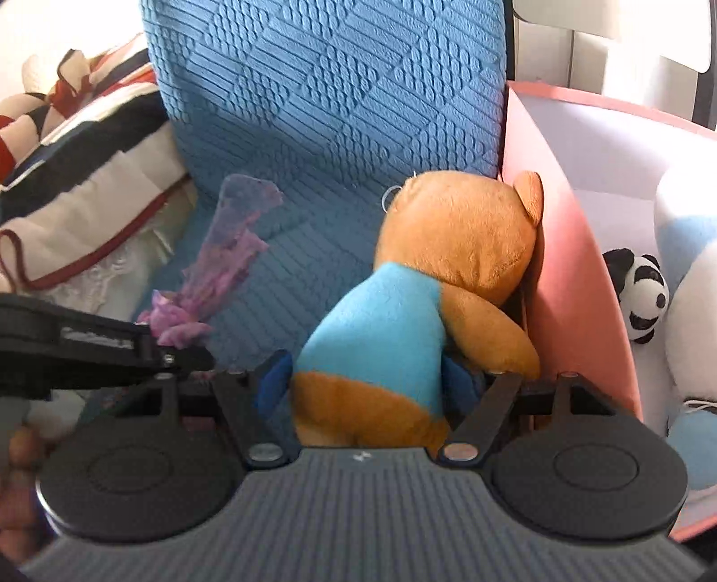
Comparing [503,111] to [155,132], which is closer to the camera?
[503,111]

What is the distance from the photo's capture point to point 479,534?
0.038m

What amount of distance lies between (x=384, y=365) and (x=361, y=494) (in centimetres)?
6.0

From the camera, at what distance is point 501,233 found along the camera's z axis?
14.5 centimetres

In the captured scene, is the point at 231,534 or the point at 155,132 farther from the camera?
the point at 155,132

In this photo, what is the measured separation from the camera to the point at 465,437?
64 millimetres

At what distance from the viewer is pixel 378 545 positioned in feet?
0.124

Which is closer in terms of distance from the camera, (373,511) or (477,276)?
(373,511)

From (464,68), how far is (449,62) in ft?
0.043

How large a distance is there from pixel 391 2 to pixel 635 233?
0.307 m

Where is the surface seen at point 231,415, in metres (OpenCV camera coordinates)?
(-0.031, 0.030, 0.069)

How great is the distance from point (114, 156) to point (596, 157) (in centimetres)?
52.7

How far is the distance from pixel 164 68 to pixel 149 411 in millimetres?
381

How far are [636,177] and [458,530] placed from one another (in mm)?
388

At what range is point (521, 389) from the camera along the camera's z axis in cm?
8.3

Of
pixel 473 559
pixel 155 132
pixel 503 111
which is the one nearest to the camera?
pixel 473 559

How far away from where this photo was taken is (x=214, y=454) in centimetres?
5.4

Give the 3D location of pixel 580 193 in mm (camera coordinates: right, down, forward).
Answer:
(226, -99, 287)

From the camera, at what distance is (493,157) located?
266mm

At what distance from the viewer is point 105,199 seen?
276 millimetres

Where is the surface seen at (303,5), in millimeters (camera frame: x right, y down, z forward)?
(-55, -252, 211)

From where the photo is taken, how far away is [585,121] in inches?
9.23

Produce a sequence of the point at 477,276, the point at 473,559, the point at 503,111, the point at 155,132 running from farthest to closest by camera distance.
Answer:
the point at 155,132, the point at 503,111, the point at 477,276, the point at 473,559
